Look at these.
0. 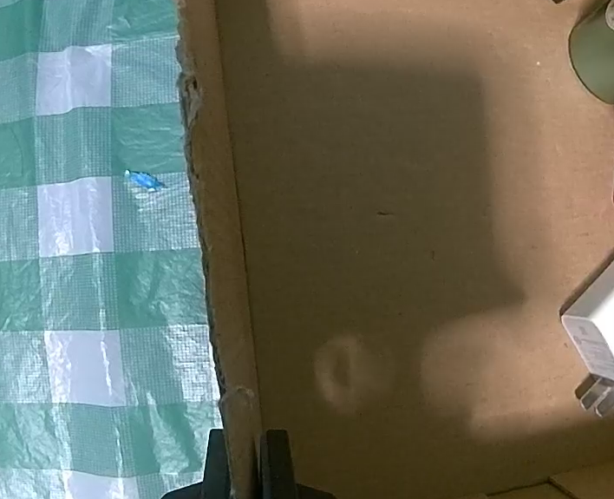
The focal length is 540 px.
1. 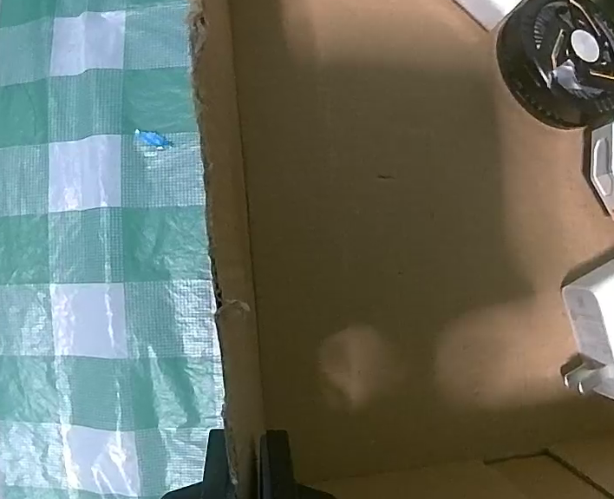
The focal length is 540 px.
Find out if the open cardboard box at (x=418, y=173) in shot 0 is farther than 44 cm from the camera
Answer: no
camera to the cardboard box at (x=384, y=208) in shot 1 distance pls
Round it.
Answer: approximately 21 cm
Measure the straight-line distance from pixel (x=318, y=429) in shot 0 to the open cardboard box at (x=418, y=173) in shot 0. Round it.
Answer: approximately 11 cm
